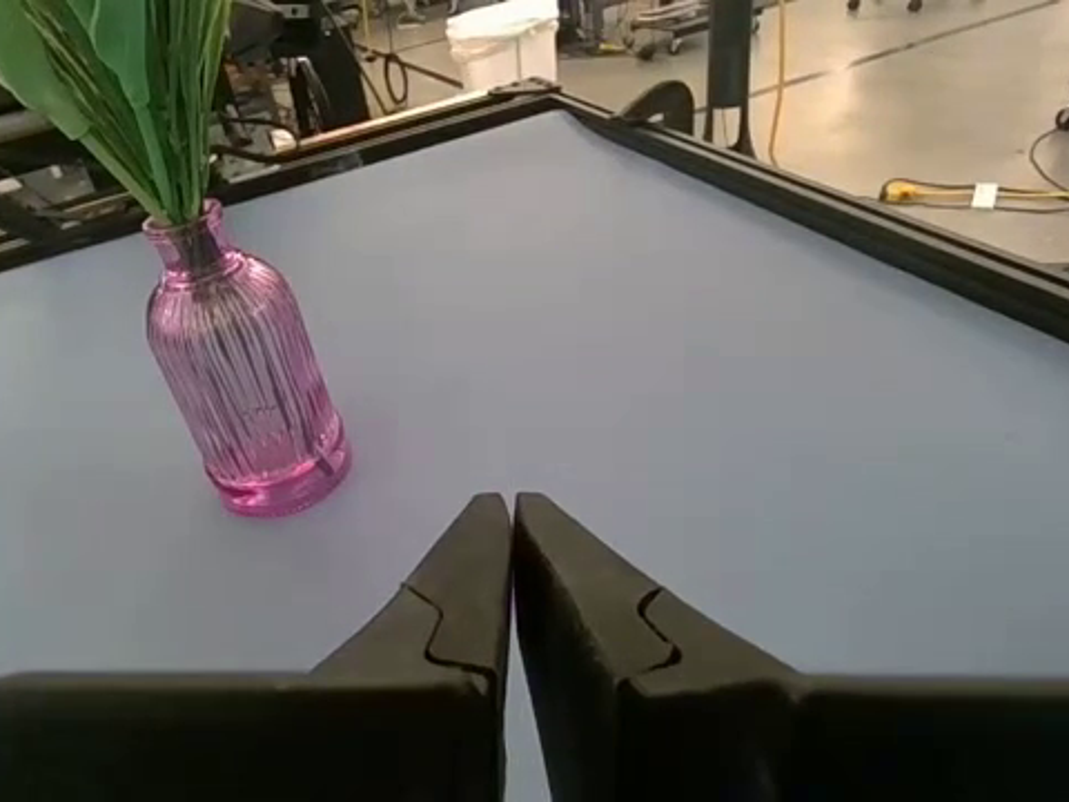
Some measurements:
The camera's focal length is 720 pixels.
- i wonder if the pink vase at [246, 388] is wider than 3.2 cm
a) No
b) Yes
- b
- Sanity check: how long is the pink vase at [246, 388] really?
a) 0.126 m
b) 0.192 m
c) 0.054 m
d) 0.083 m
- a
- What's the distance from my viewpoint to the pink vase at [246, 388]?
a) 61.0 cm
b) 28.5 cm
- b
